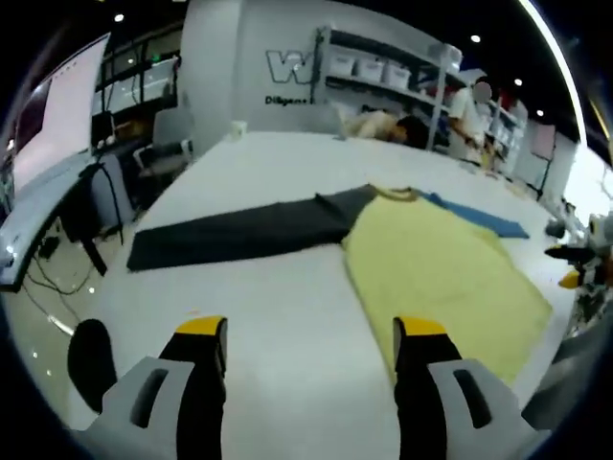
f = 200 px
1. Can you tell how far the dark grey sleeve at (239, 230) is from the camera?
Approximately 27.3 centimetres
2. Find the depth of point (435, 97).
Approximately 187.7 centimetres
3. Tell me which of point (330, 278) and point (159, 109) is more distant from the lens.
Point (159, 109)
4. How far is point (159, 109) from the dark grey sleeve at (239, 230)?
Approximately 252.6 centimetres
